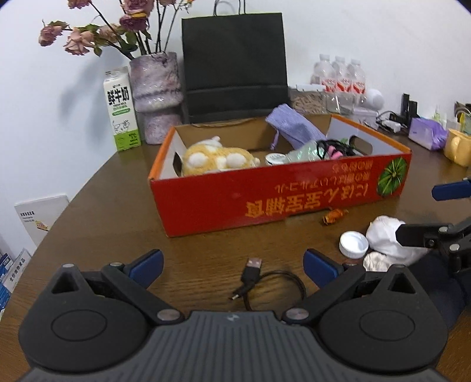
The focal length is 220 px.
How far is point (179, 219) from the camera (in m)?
0.22
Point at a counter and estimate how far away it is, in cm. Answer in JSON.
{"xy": [96, 205], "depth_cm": 30.7}
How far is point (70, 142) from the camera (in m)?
0.61
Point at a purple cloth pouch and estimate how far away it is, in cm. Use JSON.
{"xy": [294, 126], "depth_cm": 35.1}
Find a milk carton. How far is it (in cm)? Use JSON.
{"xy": [121, 108], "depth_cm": 49.9}
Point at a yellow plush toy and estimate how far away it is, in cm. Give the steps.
Location: (217, 159)
Endpoints: (182, 159), (246, 150)
Apparent size = √((246 − 182)² + (159 − 150)²) = 65 px
Physical size ≈ 8.8 cm
Distance = focal length × physical size / apparent size = 220 × 8.8 / 65 = 29.8 cm
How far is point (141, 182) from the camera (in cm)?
36.4
